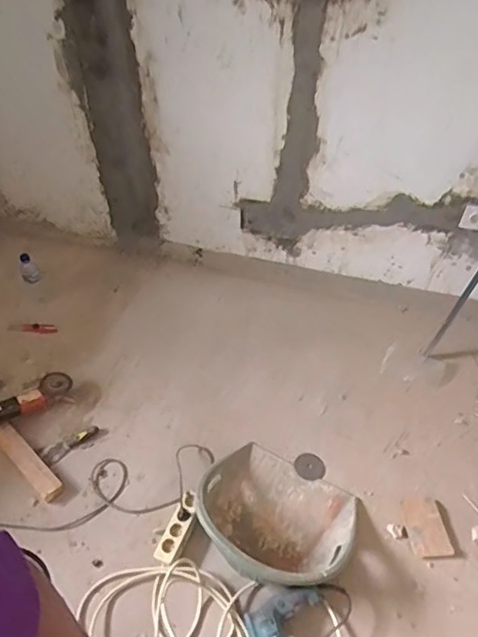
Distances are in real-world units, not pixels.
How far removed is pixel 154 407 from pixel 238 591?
61.4 centimetres

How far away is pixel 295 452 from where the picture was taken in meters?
1.660

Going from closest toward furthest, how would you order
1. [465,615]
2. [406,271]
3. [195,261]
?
[465,615] → [406,271] → [195,261]

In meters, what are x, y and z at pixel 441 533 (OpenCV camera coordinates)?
(0.567, 0.604, 1.489)

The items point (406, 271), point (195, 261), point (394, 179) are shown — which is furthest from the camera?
point (195, 261)

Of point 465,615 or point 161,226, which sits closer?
point 465,615

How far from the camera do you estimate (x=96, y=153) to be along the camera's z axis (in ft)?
6.259

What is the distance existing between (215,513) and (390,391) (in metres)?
0.715

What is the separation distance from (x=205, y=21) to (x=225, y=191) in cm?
55.6

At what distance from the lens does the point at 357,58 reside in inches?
55.63

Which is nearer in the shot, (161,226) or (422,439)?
(422,439)

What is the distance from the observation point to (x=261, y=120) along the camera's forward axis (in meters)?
1.631

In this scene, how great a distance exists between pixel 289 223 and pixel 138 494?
3.417 ft

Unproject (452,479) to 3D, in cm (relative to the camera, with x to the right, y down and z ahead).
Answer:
(64.3, 48.5, 159.3)

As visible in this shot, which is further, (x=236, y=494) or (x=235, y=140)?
(x=235, y=140)

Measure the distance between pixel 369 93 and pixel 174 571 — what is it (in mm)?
1378

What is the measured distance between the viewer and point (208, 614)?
1.349 m

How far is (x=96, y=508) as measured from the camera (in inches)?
60.68

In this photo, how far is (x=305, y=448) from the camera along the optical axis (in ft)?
5.432

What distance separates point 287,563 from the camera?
145.0cm

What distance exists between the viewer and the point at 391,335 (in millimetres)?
1978

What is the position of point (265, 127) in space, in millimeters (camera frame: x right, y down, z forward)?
(82, -595, 1638)

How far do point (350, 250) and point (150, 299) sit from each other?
78.3 centimetres
